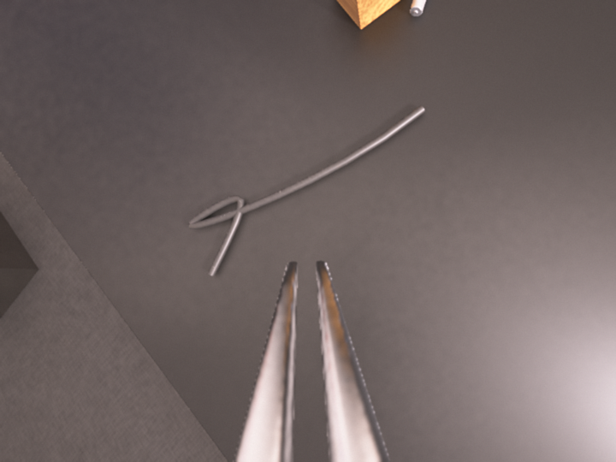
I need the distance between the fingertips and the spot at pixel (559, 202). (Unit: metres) 0.205 m
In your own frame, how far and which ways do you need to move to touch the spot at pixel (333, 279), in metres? 0.023 m to the right; 0.080 m down; 0.099 m forward
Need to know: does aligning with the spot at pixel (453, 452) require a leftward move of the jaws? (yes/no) No
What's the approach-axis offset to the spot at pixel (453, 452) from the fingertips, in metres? 0.008 m
